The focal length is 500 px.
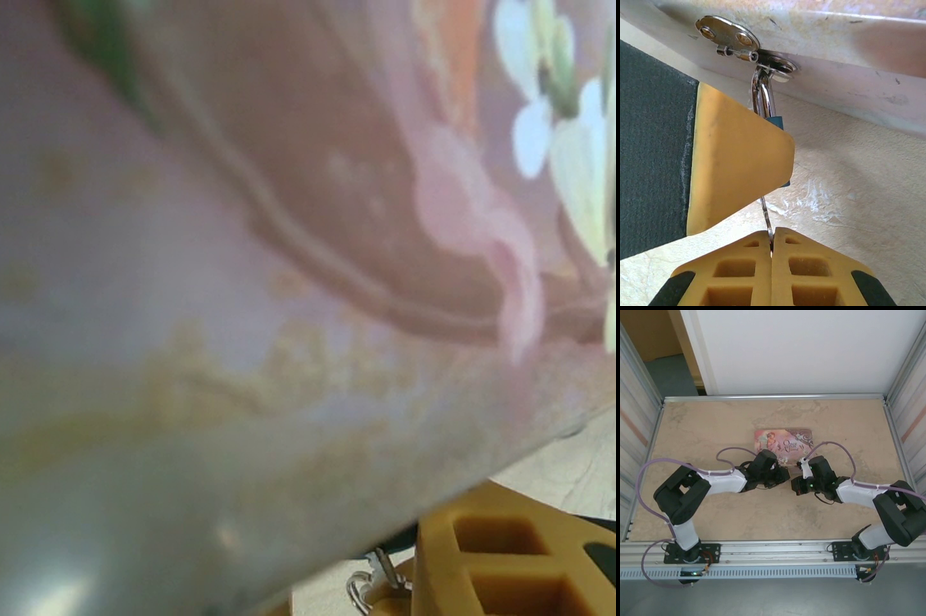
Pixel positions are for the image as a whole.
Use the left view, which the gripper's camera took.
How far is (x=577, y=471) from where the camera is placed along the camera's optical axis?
0.895ft

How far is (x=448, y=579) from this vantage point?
0.056m

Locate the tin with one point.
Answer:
(323, 193)

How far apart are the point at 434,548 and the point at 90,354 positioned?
48 mm

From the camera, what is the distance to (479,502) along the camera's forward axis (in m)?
0.072

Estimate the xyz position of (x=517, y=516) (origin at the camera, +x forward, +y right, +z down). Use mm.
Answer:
(67, 29, 29)

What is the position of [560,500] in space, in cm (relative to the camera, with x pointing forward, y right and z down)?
(26.2, 13.7, 10.4)

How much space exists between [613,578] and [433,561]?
0.066ft

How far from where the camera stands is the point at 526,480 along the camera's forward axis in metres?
0.231

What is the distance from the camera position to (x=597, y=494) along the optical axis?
0.301 m

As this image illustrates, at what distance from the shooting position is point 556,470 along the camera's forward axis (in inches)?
9.96

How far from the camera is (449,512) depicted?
0.231 ft

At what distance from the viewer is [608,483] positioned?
0.314 meters
